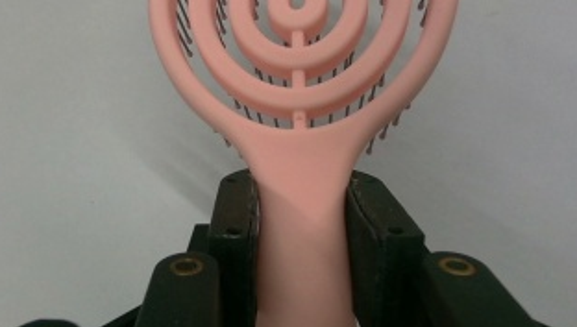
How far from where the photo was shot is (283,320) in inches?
3.22

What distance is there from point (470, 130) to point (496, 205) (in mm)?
30

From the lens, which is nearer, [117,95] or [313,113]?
[313,113]

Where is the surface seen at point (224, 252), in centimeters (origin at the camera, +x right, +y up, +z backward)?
(-1.1, -1.6, -7.1)

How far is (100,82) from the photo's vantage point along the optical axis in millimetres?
167

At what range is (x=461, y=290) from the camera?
0.063 meters

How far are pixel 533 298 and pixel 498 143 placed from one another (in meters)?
0.055

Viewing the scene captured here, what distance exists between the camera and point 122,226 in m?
0.143

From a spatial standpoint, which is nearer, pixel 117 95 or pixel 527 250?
pixel 527 250

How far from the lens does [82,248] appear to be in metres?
0.140

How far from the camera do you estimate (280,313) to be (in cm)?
8.2

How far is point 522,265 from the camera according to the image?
136 millimetres

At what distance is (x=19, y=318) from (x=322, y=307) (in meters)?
0.113

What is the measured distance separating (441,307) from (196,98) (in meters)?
0.066

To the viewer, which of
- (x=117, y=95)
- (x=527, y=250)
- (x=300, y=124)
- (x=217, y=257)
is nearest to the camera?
(x=217, y=257)

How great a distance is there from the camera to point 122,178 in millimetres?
150

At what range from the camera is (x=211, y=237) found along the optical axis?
0.071m

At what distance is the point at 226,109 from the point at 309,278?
0.042 m

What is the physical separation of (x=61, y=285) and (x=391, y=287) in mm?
118

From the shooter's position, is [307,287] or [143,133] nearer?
[307,287]

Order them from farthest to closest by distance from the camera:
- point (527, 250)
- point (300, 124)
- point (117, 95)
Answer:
point (117, 95) > point (527, 250) > point (300, 124)

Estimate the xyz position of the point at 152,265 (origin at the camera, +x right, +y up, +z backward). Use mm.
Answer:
(-48, -36, -137)

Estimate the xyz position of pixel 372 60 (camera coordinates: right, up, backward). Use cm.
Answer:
(1.9, 2.3, -9.2)
